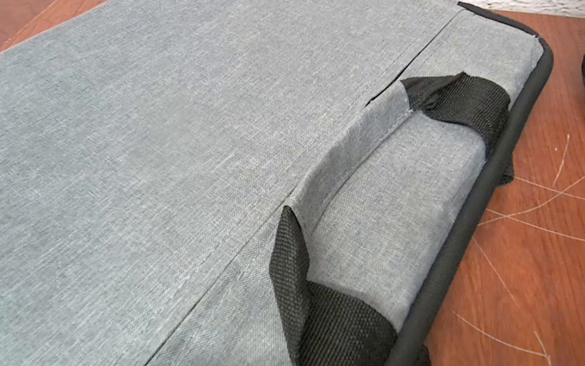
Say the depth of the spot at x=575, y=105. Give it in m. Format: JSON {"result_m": 0.248}
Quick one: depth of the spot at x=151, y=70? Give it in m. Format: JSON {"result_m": 0.231}
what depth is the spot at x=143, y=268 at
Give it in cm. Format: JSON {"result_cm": 14.8}
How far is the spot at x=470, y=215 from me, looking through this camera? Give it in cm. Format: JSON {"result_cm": 16.7}
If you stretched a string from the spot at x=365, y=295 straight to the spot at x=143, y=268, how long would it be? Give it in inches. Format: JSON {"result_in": 3.4}
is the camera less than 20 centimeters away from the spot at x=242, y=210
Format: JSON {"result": true}
